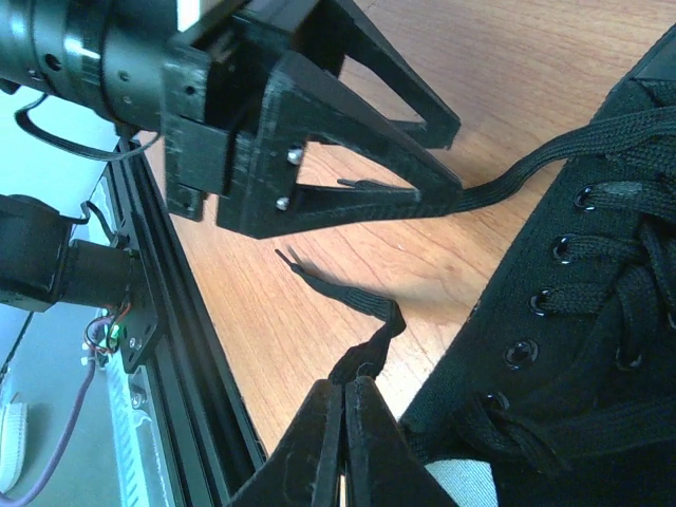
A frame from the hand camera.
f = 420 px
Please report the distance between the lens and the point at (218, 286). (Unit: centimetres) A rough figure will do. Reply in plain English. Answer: In camera coordinates, the point at (218, 286) has a depth of 32 cm.
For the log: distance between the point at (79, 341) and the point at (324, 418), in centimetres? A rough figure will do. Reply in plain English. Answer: The real-world distance between the point at (79, 341) and the point at (324, 418) is approximately 55 cm.
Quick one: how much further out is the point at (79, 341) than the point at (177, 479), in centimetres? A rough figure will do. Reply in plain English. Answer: The additional distance from the camera to the point at (79, 341), beyond the point at (177, 479), is 22 cm.
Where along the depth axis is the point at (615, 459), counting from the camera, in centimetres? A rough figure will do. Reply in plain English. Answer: From the viewpoint of this photo, the point at (615, 459) is 10 cm away.
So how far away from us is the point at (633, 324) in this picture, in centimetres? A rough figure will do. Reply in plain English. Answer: From the viewpoint of this photo, the point at (633, 324) is 10 cm away.
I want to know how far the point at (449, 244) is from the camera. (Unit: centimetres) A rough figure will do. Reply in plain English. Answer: The camera's distance to the point at (449, 244) comes out to 19 cm.
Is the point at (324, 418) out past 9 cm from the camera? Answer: No
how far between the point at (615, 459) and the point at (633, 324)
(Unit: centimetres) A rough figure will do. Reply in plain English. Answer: Going straight from the point at (615, 459) to the point at (633, 324) covers 3 cm.
